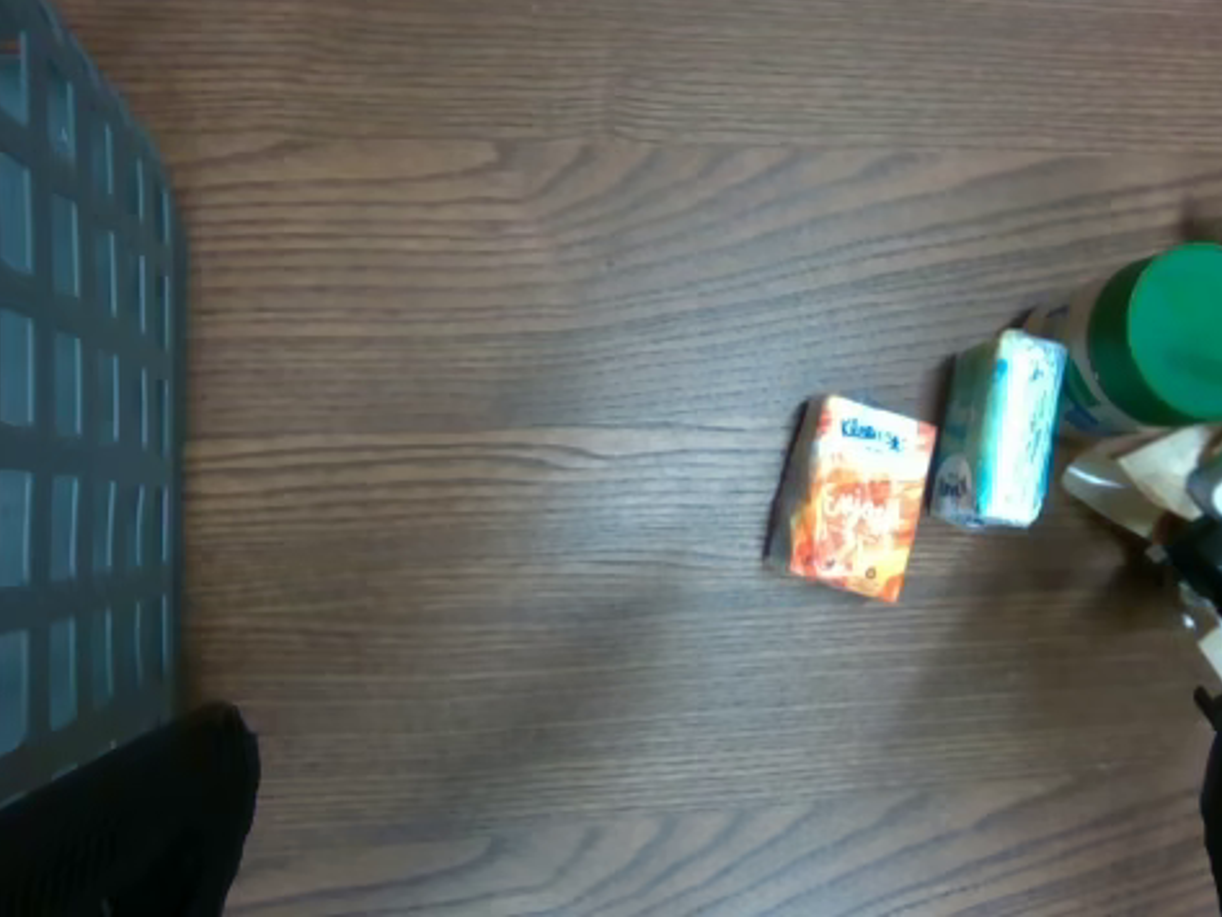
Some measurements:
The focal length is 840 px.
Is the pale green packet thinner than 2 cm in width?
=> No
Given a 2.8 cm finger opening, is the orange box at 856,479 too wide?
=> Yes
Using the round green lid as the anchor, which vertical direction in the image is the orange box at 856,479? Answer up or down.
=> down
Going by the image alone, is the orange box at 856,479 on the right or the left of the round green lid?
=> left
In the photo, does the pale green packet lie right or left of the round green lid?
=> left
